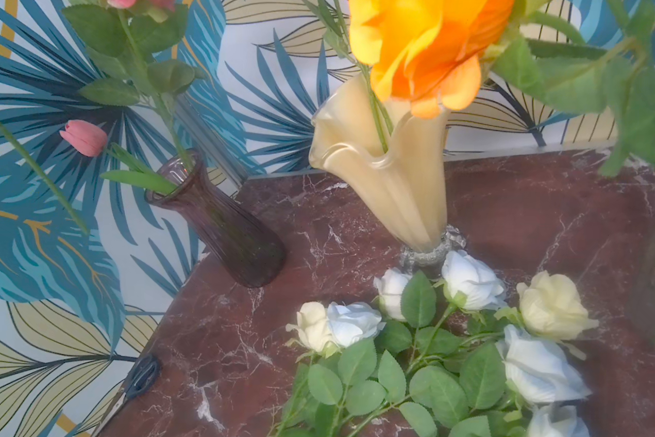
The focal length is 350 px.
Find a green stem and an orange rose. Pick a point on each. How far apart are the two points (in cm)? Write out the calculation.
Green stem: at (65, 202), depth ≈ 56.8 cm
Orange rose: at (429, 9), depth ≈ 10.5 cm
Difference across the image ≈ 49.0 cm
Depth difference = 56.8 - 10.5 = 46.3 cm
Distance = √(difference across the image² + depth difference²) = √(49.0² + 46.3²) = 67.4 cm
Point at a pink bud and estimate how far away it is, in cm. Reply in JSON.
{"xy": [85, 135], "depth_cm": 43.2}
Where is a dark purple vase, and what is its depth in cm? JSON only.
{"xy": [250, 249], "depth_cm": 56.8}
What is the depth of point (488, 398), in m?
0.33
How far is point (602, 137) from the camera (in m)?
0.49
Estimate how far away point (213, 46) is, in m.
0.61
